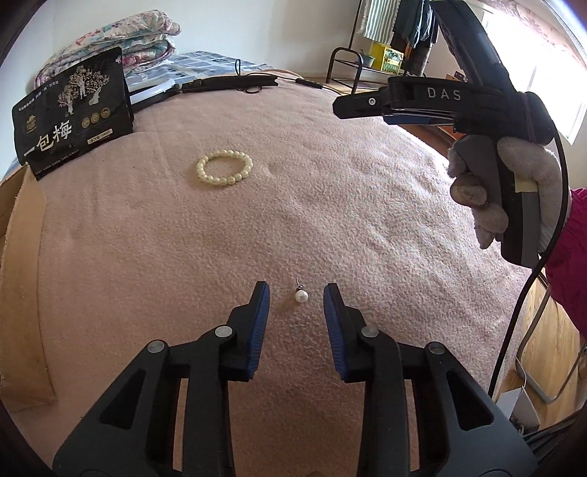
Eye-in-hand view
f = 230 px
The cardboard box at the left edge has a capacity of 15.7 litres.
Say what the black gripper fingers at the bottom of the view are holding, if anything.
nothing

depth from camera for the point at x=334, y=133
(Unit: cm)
30.5

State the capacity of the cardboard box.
15.7 litres

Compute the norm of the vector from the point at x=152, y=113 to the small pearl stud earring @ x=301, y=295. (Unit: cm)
40.3

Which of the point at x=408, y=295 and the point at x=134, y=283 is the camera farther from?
point at x=408, y=295

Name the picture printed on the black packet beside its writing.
trees

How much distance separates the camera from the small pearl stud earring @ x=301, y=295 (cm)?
14.4

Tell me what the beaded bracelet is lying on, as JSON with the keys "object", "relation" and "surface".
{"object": "beaded bracelet", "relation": "on", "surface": "pinkish-beige fabric"}

